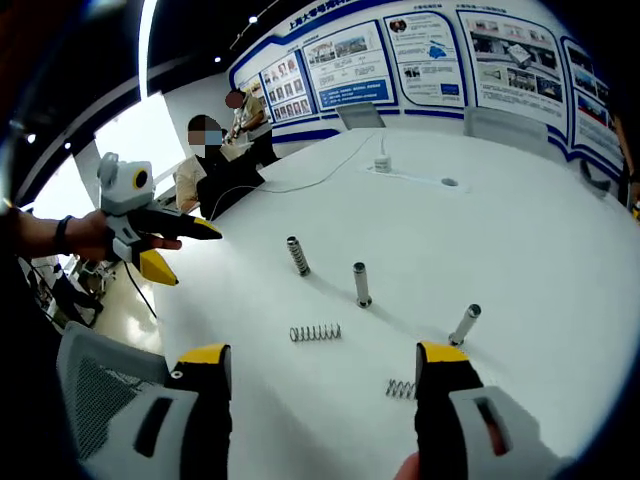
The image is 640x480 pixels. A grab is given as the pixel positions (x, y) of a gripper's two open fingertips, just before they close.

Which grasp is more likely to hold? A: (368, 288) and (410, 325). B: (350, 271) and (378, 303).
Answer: B

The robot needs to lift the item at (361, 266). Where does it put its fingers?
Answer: [[353, 298], [372, 277]]

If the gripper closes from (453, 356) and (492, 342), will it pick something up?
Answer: No

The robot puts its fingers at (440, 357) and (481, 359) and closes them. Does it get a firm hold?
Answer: No

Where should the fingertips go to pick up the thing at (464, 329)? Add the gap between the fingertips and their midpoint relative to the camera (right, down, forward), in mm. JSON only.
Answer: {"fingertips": [[444, 327], [482, 331]], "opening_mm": 38, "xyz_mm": [121, 71, 143]}

